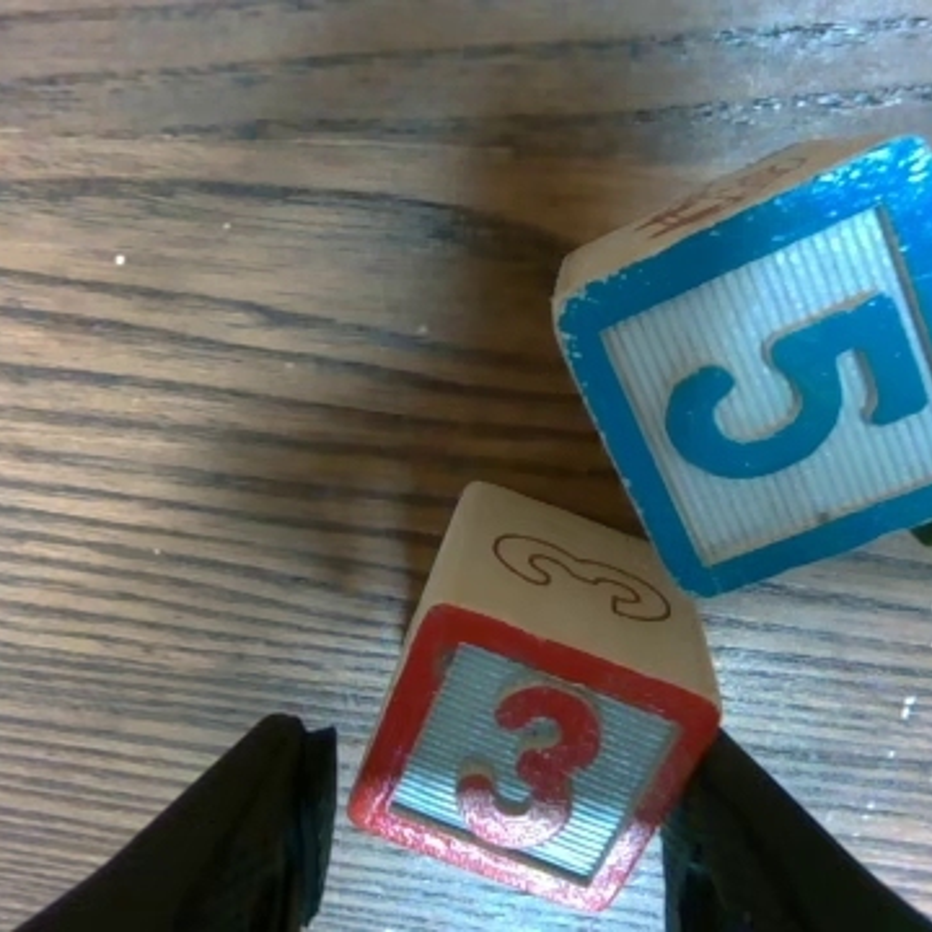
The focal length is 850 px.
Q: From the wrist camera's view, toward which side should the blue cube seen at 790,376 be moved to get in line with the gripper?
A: Left.
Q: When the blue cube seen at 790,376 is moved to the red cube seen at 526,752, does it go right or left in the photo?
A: Left.
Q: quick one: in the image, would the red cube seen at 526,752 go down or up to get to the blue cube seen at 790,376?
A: Up.
